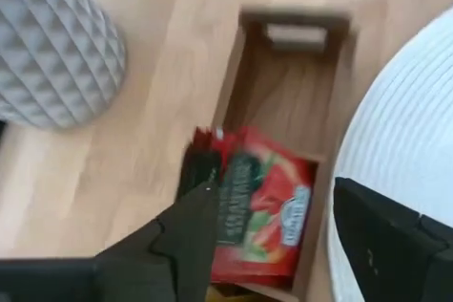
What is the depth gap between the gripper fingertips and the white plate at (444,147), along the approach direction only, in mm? 84 mm
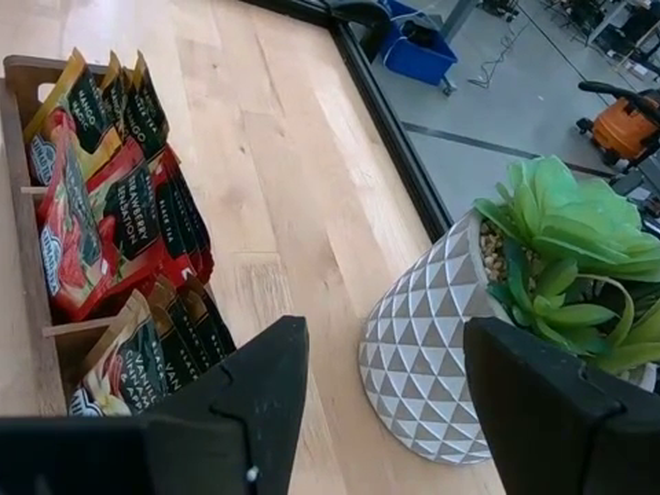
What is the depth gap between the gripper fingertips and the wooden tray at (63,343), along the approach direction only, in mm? 59 mm
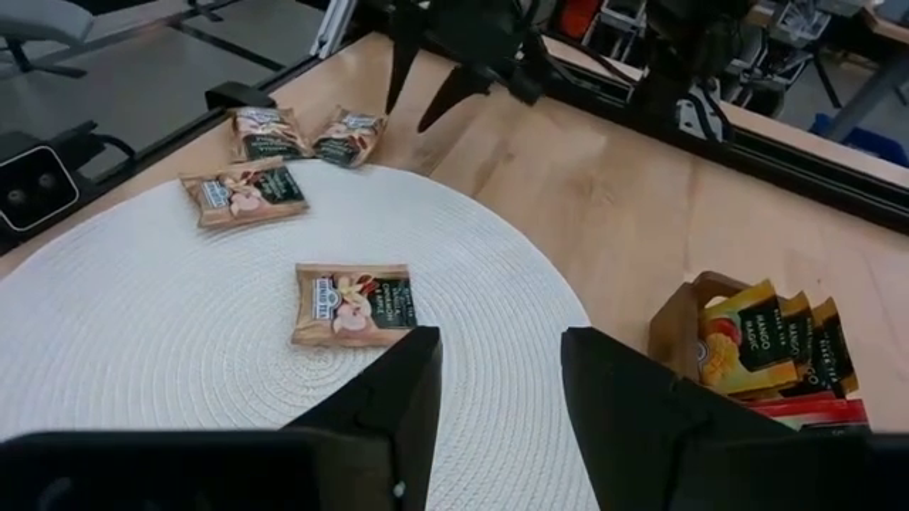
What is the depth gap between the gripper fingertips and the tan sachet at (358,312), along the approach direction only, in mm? 161 mm
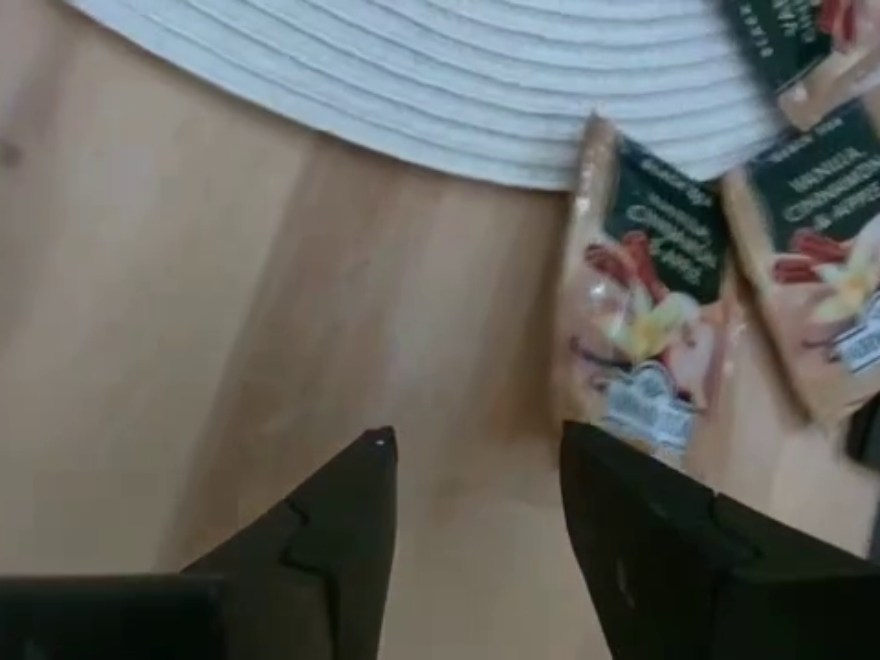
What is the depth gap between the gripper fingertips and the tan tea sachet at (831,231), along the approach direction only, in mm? 52 mm
